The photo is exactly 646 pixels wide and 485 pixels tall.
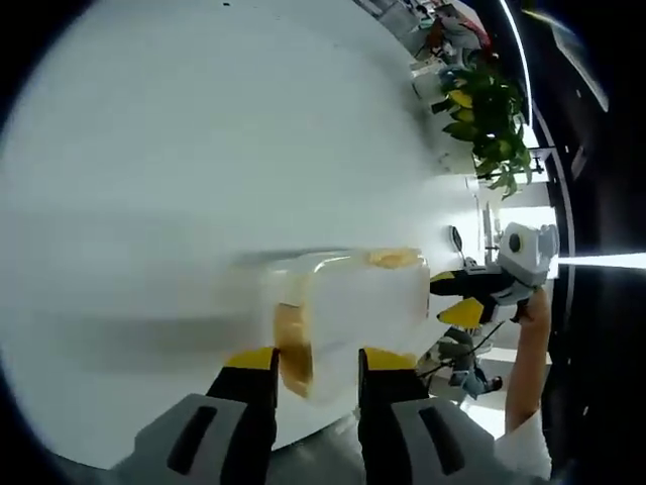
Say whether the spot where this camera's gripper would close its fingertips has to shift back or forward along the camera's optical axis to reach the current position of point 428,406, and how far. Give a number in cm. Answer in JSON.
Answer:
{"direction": "back", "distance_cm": 7.0}

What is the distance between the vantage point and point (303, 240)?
0.200 meters

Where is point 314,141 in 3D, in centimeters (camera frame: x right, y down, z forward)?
(-0.7, -11.8, 21.3)

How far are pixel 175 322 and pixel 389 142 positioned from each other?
0.379 m

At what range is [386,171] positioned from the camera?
304 mm

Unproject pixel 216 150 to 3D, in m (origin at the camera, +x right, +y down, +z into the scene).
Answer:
(-0.085, -0.081, 0.146)

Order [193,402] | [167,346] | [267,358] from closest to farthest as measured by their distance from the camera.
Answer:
[193,402]
[267,358]
[167,346]

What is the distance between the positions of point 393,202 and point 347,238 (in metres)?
0.124

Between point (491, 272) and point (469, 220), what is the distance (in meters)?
0.719

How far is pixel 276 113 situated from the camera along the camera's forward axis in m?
0.182

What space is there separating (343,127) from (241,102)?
13.9cm

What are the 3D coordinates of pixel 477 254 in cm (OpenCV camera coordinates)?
(83.0, 2.3, 90.5)

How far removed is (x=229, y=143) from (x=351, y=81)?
0.836 ft

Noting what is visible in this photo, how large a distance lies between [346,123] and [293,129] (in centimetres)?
9.5

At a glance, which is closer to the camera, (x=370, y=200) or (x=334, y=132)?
(x=334, y=132)

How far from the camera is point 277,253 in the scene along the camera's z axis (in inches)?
7.17

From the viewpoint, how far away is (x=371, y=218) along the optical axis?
0.889 ft

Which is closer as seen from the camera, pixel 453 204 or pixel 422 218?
pixel 422 218

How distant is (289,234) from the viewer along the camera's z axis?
0.626 feet

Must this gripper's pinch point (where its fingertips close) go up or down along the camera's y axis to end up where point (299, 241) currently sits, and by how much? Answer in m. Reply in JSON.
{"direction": "up", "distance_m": 0.058}

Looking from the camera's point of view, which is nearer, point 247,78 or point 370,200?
point 247,78

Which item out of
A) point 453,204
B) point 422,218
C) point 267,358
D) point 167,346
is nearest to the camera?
point 267,358

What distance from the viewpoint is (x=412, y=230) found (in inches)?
13.74

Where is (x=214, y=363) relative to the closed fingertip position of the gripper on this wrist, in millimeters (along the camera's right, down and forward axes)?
(-83, 40, 14)

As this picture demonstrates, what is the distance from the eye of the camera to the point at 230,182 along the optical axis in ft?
0.510

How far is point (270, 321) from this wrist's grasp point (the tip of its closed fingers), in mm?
65

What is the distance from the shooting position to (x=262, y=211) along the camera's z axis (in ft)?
0.572
